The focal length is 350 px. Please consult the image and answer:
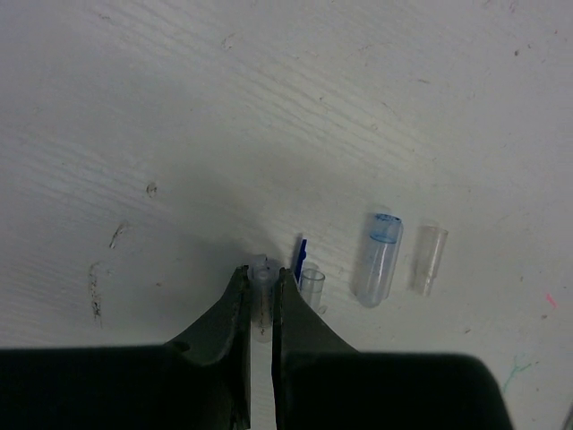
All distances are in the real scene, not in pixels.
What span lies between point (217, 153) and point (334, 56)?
0.193 feet

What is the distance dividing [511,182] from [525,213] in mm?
20

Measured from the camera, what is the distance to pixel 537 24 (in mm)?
149

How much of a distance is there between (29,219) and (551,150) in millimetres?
229

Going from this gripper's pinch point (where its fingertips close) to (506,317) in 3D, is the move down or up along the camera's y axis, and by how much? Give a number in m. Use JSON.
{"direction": "down", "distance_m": 0.031}

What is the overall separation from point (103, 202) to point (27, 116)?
0.121 feet

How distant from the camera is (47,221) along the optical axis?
128mm

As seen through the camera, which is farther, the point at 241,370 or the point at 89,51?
the point at 89,51

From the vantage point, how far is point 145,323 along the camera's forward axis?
0.147m

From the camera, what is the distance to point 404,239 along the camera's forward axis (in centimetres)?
16.3

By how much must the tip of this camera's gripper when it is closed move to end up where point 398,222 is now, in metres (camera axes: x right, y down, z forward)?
(0.056, -0.022, 0.009)

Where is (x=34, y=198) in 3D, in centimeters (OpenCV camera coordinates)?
(-9.3, -0.7, 12.5)

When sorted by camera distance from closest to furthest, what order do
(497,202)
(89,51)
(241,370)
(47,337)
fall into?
1. (241,370)
2. (89,51)
3. (47,337)
4. (497,202)

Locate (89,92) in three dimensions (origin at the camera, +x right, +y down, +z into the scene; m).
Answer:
(-0.071, -0.043, 0.120)

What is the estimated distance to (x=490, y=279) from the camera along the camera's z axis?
0.592 ft

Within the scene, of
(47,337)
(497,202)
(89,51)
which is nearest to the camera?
(89,51)

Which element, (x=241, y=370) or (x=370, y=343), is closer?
(x=241, y=370)

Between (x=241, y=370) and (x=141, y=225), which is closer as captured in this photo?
(x=241, y=370)

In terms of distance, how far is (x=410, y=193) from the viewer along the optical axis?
0.516 ft

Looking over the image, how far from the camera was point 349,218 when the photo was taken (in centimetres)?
15.4

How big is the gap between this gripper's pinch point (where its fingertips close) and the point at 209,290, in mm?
28

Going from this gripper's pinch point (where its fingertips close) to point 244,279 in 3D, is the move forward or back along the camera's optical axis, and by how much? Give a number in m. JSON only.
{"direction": "back", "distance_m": 0.019}

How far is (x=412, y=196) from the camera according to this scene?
158 millimetres

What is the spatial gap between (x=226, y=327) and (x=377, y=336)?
0.112 meters

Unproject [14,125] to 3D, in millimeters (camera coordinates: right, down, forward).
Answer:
(-95, -31, 118)

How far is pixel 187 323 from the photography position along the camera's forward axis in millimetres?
151

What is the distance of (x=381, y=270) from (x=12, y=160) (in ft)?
0.502
